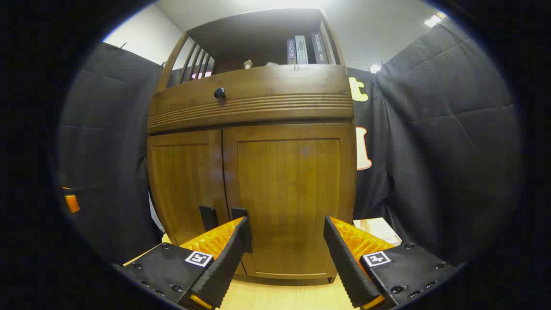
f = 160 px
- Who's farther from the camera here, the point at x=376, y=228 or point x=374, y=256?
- The point at x=376, y=228
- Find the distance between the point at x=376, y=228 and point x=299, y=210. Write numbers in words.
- Five hundred twenty-four millimetres
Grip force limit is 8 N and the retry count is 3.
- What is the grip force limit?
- 8 N
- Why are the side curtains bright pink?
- They aren't pink; they're black.
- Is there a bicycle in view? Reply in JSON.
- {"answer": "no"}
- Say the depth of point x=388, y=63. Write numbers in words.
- Seven hundred ten millimetres
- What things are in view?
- Wooden cabinet, dark curtains, gripper fingers, wall letters, books or cases
